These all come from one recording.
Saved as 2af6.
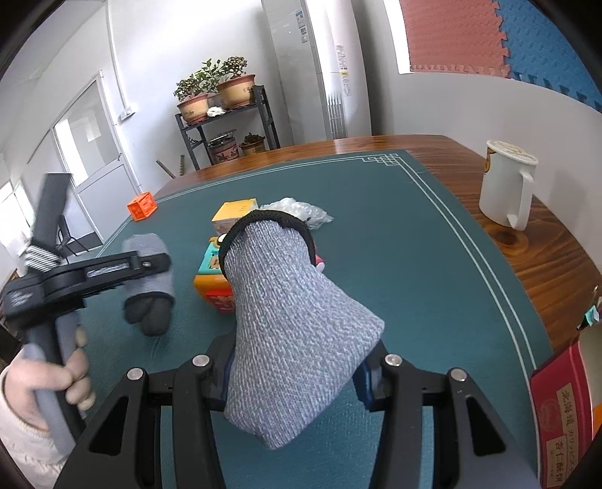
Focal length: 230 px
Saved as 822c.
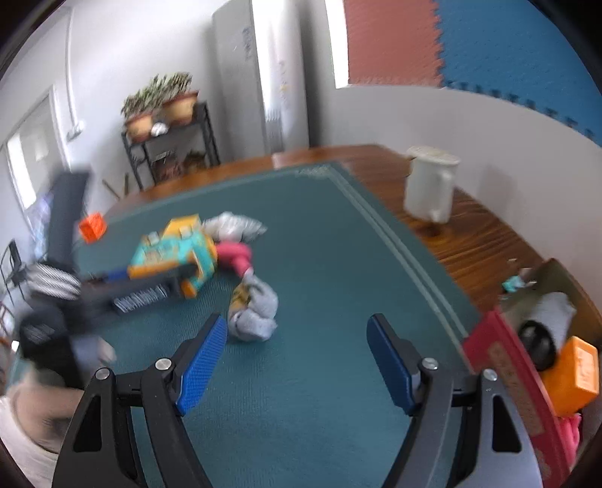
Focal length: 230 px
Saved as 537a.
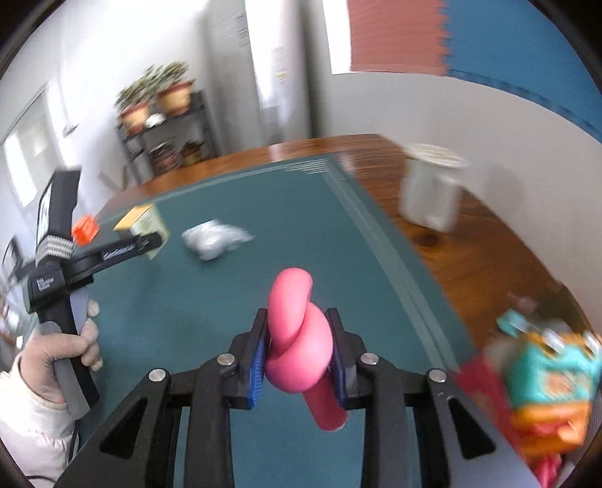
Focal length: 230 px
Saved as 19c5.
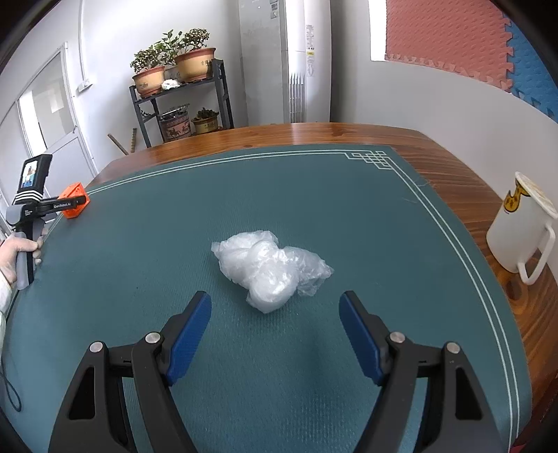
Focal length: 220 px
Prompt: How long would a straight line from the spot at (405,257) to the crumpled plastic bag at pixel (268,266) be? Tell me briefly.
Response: Estimated: 13.3 cm.

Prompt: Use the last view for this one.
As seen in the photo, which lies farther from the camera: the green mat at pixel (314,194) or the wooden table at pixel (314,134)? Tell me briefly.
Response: The wooden table is the farther one.

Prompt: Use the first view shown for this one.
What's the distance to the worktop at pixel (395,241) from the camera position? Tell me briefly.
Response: 24.3 cm, roughly.

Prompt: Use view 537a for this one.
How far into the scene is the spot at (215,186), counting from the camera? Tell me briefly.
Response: Its depth is about 48.0 cm.

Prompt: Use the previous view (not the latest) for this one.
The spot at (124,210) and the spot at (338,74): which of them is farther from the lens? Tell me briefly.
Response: I think the spot at (338,74).

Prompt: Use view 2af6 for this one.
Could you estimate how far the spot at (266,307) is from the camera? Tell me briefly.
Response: About 8.5 cm.

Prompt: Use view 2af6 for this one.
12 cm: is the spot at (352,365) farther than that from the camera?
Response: no

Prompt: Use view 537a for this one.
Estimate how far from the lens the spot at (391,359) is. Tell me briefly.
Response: Looks like 17.5 cm.

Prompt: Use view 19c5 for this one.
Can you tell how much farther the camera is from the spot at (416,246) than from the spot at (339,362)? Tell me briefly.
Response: Depth difference is 6.2 cm.

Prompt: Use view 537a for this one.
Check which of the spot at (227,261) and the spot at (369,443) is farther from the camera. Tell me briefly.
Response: Probably the spot at (227,261).

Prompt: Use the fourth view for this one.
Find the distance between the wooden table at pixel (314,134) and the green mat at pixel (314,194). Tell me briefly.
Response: It's about 24.8 cm.

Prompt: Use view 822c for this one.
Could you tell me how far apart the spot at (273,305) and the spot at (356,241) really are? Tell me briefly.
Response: ~15.5 cm

